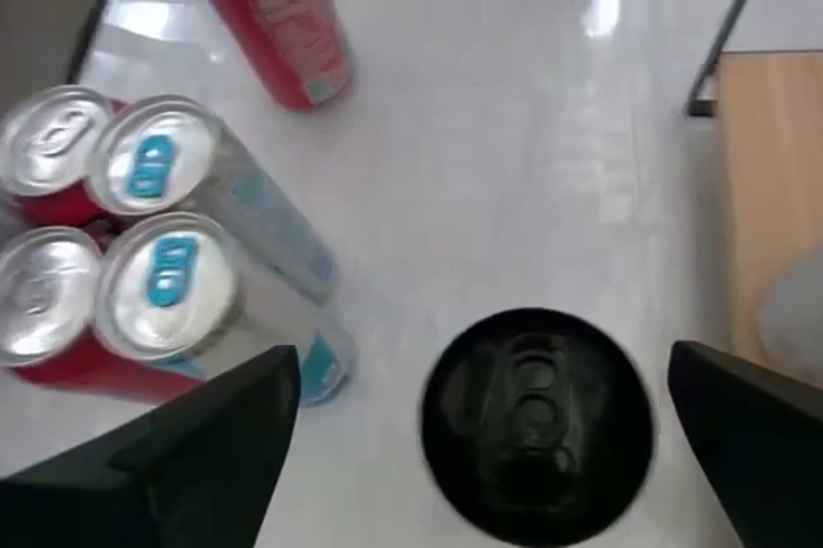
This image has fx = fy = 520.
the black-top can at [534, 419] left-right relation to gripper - right
